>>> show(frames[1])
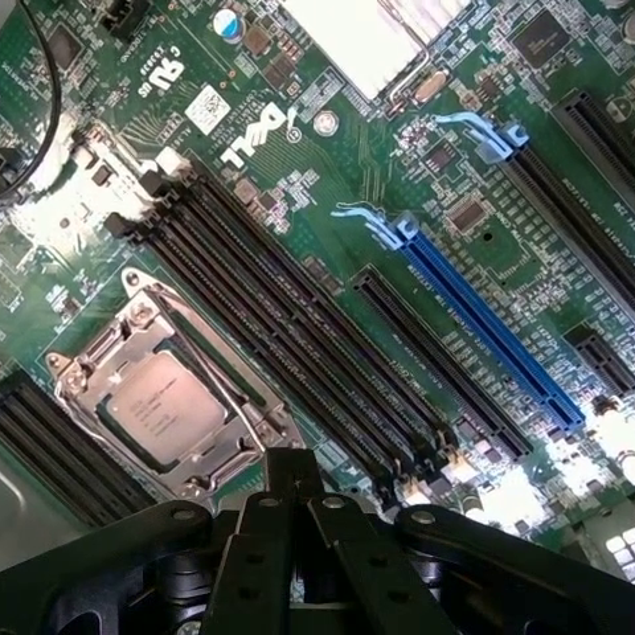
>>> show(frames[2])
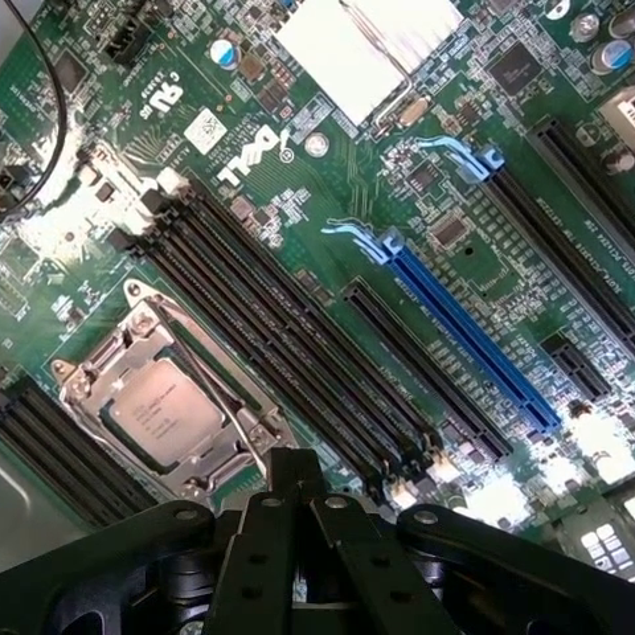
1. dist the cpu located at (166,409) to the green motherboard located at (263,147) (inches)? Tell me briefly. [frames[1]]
~4.4 inches
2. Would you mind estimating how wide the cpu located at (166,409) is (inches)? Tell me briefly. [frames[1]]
Something like 1.6 inches.
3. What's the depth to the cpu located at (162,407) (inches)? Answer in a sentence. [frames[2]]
I'd estimate 8.9 inches.
